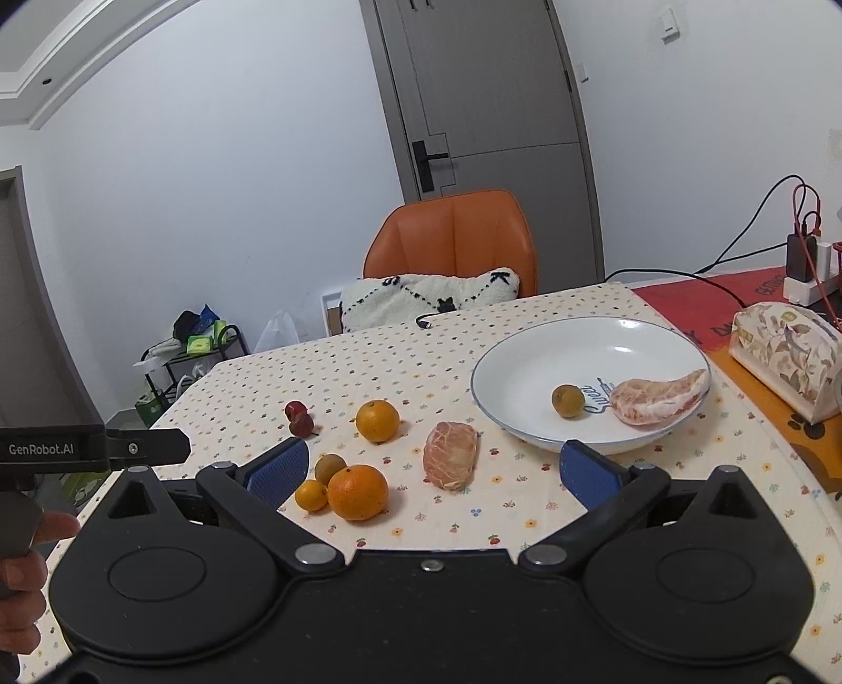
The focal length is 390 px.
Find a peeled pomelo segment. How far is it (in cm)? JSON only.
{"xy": [658, 398], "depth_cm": 25.5}
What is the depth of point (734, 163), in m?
0.69
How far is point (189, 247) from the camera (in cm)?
177.2
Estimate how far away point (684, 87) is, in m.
0.76
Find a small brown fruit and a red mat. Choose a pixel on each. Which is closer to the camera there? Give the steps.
Small brown fruit: at (567, 400), depth ≈ 30.8 cm
Red mat: at (700, 300), depth ≈ 47.4 cm
Depths: 30.8 < 47.4
Closer to the camera: small brown fruit
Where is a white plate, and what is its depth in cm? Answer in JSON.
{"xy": [527, 369], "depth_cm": 38.4}
